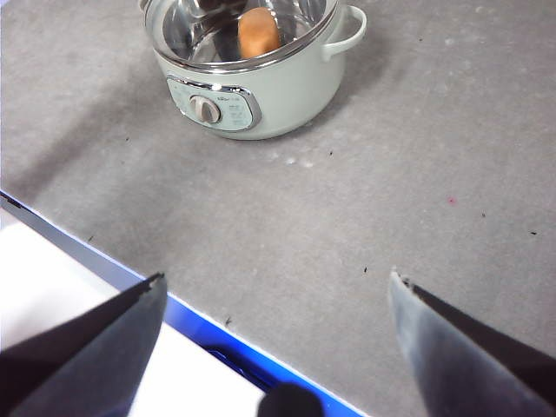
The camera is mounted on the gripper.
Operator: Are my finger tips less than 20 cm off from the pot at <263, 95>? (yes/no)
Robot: no
